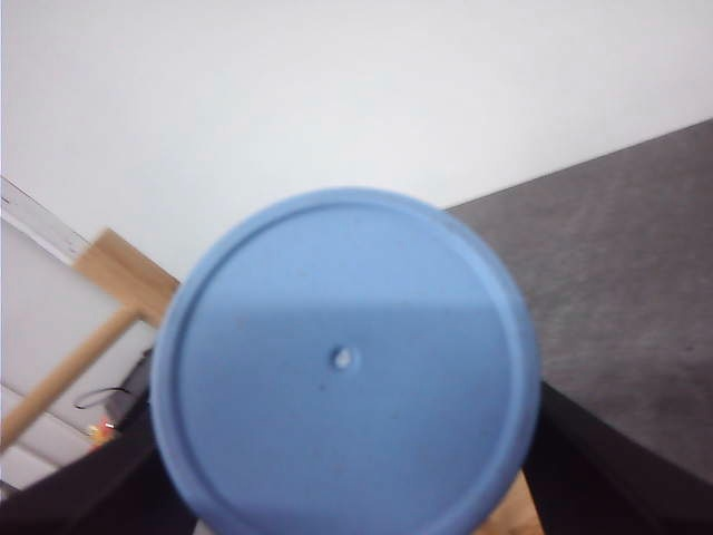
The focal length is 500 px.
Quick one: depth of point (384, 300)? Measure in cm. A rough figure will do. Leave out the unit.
8
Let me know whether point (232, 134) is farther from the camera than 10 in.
Yes.
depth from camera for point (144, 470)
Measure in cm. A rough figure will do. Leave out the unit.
8
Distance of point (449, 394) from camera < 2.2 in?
No.
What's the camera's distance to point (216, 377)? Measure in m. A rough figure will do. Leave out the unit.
0.08
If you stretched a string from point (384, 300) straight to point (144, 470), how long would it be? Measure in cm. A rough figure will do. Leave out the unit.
4
